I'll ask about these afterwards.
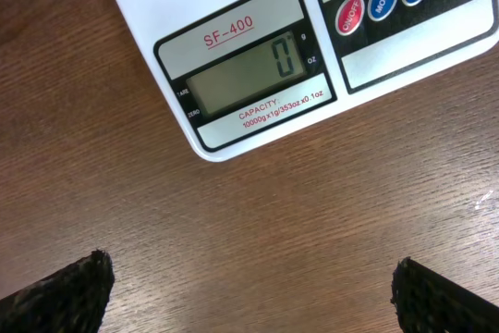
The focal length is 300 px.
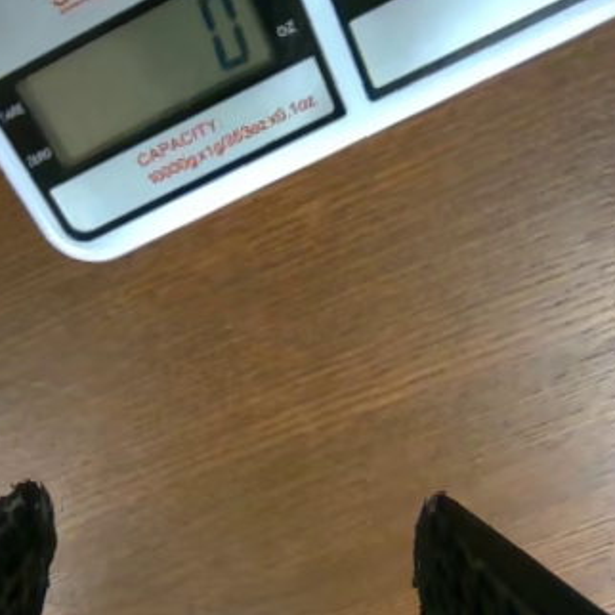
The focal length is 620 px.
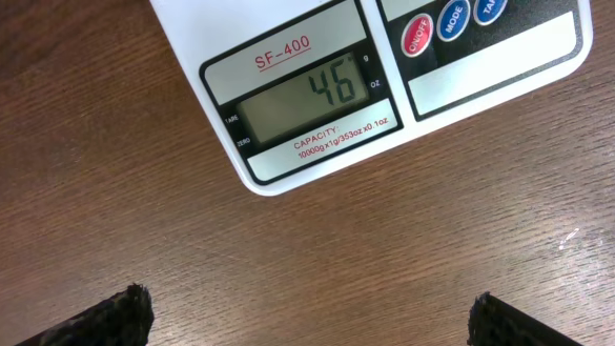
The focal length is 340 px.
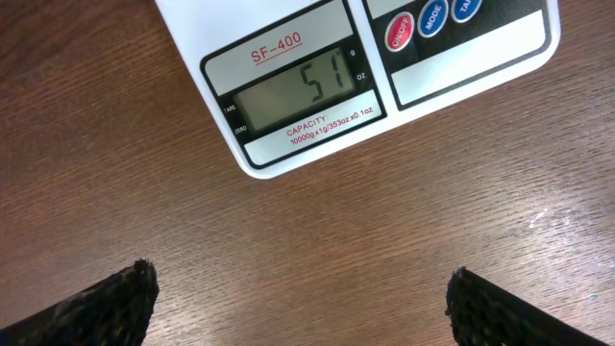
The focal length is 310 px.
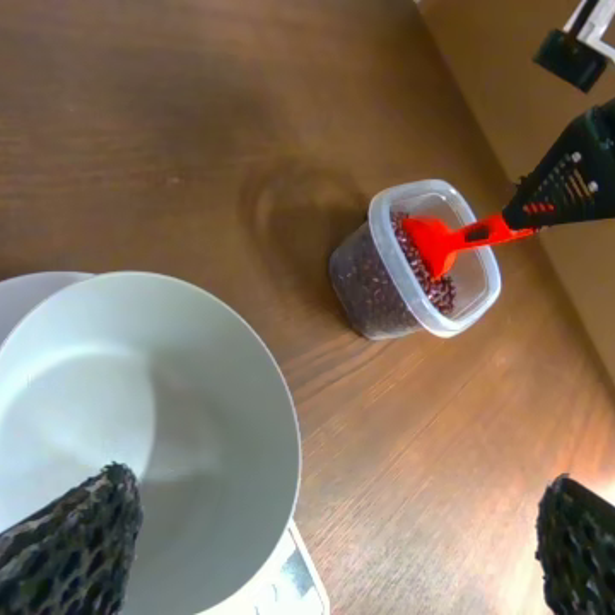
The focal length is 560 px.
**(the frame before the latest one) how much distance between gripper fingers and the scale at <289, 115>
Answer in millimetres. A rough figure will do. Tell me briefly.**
Distance from the fingertips to the scale at <289, 115>: 78 mm.

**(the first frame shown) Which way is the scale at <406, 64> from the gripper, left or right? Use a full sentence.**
Relative to the gripper, the scale at <406, 64> is on the right.

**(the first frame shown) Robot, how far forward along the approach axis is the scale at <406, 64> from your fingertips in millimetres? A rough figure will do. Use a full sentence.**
Counting only the direction the gripper points, the scale at <406, 64> is ahead of the jaw tips by 70 mm.

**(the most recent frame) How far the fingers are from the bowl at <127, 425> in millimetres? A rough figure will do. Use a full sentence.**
From the end effector fingertips to the bowl at <127, 425> it is 159 mm.

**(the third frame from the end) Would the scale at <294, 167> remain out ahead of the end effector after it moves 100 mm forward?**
No

